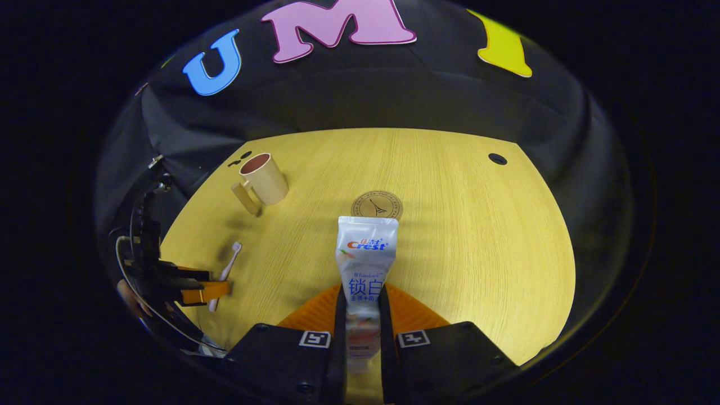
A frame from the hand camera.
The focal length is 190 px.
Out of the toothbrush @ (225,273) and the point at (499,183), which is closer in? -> the toothbrush @ (225,273)
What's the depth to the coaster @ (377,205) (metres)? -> 0.320 m
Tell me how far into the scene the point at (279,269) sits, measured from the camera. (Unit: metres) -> 0.254 m
